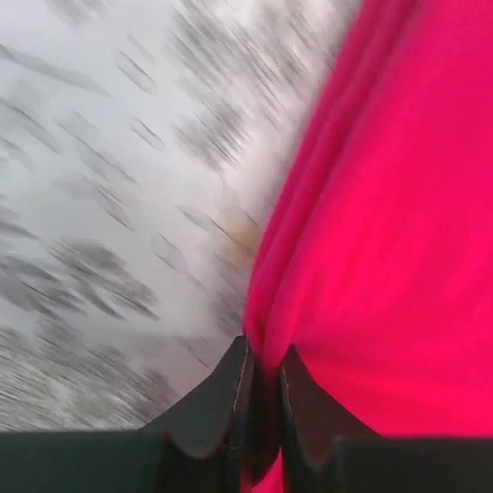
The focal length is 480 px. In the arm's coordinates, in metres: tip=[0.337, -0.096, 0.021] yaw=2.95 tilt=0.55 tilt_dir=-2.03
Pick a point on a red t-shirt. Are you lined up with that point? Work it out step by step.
Red t-shirt: at (471, 218)
Going straight down, the gripper lands at: (264, 351)
Error right in the image ≈ 0.059 m
Error up in the image ≈ 0.043 m
Image right, in the arm's axes = (cos(yaw), sin(yaw)) = (cos(2.95), sin(2.95)) = (-0.982, 0.190)
Image up, in the arm's axes = (-sin(yaw), cos(yaw)) = (-0.190, -0.982)
Move = error right × image right + error up × image up = 0.059 × (-0.982, 0.190) + 0.043 × (-0.190, -0.982) = (-0.066, -0.031) m
Goal = tip + move = (0.337, -0.096) + (-0.066, -0.031) = (0.271, -0.127) m
Length of the move = √((-0.066)² + (-0.031)²) = 0.073 m
Lined up (within 0.02 m)? 0.073 ≥ 0.02, so no
